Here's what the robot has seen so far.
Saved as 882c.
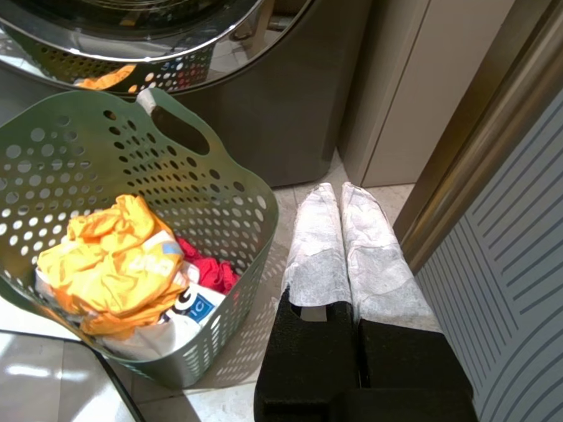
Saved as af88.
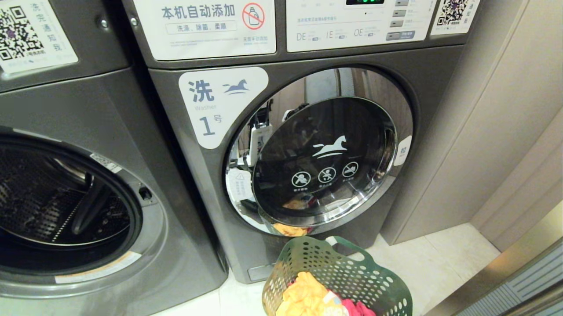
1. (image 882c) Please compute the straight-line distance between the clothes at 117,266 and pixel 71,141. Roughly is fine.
0.21 metres
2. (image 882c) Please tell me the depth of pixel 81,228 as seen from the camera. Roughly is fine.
0.68 metres
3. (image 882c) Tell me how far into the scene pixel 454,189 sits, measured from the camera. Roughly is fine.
0.34 metres
